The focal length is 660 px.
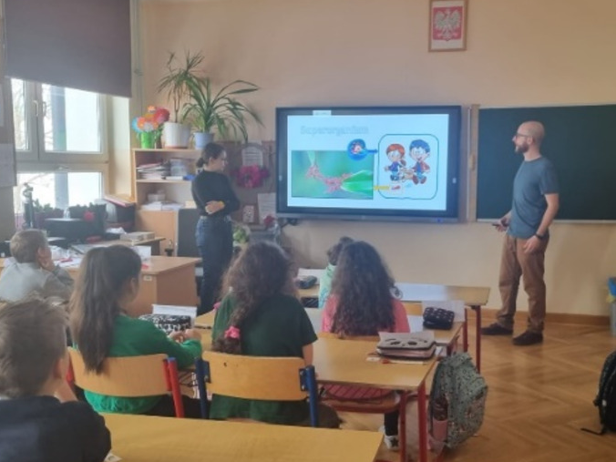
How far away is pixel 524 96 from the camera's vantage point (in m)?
5.30

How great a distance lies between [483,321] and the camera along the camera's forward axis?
555cm

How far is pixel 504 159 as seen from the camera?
5.37 m

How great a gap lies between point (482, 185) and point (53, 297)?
138 inches

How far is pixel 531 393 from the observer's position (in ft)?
12.4

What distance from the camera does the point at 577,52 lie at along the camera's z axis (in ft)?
16.8

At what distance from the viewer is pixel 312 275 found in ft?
13.5

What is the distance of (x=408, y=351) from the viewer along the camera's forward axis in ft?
7.87

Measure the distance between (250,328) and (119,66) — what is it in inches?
173

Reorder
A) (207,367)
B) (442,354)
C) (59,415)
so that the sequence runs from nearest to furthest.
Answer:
(59,415)
(207,367)
(442,354)

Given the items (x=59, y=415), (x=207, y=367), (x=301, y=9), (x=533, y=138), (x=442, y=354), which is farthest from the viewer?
(x=301, y=9)

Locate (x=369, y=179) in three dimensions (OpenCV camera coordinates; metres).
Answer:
(0.54, -0.44, 5.70)

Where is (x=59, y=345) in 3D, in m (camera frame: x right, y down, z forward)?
(-0.55, 0.26, 1.52)

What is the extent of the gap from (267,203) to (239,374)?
13.4 feet

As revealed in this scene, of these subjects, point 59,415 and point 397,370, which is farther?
point 397,370

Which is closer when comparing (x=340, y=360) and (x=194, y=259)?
(x=340, y=360)

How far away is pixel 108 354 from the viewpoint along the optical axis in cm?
218

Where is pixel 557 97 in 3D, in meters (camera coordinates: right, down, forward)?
(2.02, -1.09, 5.20)

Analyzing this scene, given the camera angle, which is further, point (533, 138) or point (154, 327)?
point (533, 138)

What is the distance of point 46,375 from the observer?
1472 millimetres

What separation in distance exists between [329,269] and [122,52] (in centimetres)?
373

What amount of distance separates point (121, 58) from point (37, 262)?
3112mm

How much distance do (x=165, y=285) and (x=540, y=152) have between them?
307cm
